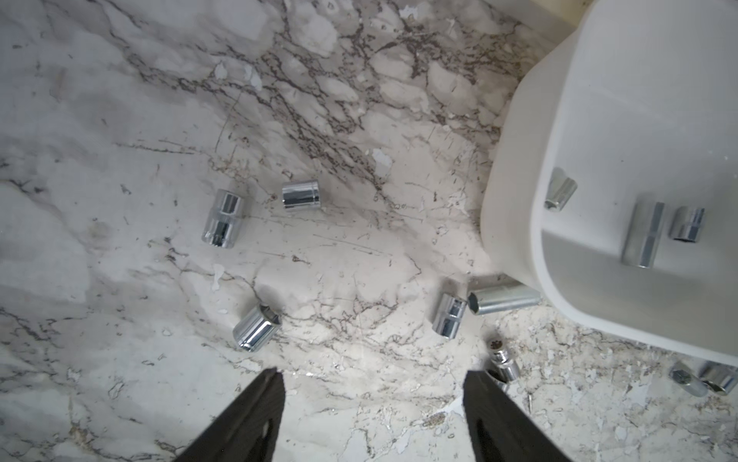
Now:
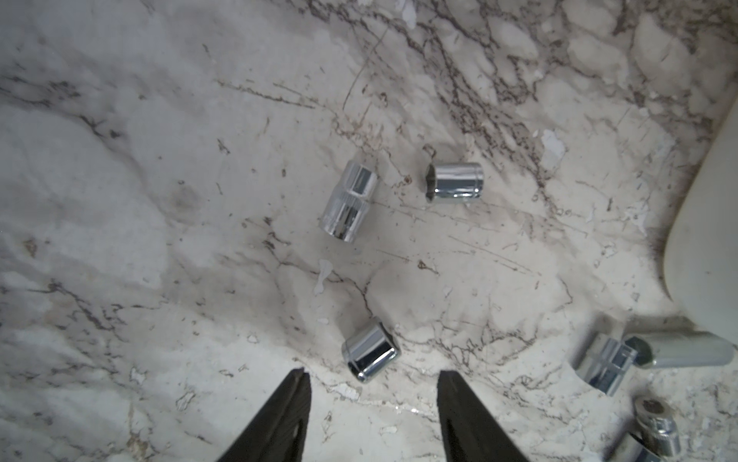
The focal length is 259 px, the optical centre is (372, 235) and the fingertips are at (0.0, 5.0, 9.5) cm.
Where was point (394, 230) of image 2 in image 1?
[269, 235]
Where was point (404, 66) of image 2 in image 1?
[257, 117]
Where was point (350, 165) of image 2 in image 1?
[220, 193]
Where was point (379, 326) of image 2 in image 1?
[261, 310]
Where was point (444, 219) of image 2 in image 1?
[307, 222]
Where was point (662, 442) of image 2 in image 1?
[505, 370]
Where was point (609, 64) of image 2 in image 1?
[413, 98]
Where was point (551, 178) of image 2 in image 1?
[385, 183]
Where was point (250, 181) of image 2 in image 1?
[149, 212]
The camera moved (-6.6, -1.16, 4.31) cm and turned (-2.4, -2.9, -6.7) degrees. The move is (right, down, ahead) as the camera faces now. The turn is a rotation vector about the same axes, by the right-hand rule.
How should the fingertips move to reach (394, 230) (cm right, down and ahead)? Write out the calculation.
In image 1: (269, 235)
Lens distortion: small
Without the rotation = (269, 235) rotated by (2.4, 2.9, 6.7) degrees = (285, 213)
Parallax in x = 285 - 394 = -109 px
Pixels from centre = 285 - 372 = -87 px
Depth = (focal length * move right - pixels from centre * move ahead) / parallax = (259 * (-6.6) - (-87) * 4.31) / (-109) = (-1709.4 - (-374.97)) / (-109) = -1334.43 / (-109) = 12.2 cm
Right of the camera = (x - centre x) * depth / focal length = (394 - 372) * 12.2 / 259 = 1.0 cm
Down from the camera = (y - centre y) * depth / focal length = (230 - 235) * 12.2 / 259 = -0.2 cm
From the fingertips = (right, down, depth) - fingertips = (1.0, -0.2, 12.2) - (0.0, 5.0, 9.5) = (1.0, -5.2, 2.7) cm
Would the fingertips close on that exact spot? no
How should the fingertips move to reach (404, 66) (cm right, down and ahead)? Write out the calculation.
In image 1: (257, 117)
Lens distortion: small
Without the rotation = (257, 117) rotated by (2.4, 2.9, 6.7) degrees = (285, 94)
Parallax in x = 285 - 404 = -119 px
Pixels from centre = 285 - 372 = -87 px
Depth = (focal length * move right - pixels from centre * move ahead) / parallax = (259 * (-6.6) - (-87) * 4.31) / (-119) = (-1709.4 - (-374.97)) / (-119) = -1334.43 / (-119) = 11.2 cm
Right of the camera ~ 1.4 cm
Down from the camera ~ -6.8 cm
From the fingertips = (right, down, depth) - fingertips = (1.4, -6.8, 11.2) - (0.0, 5.0, 9.5) = (1.4, -11.8, 1.7) cm
Would the fingertips close on that exact spot? no
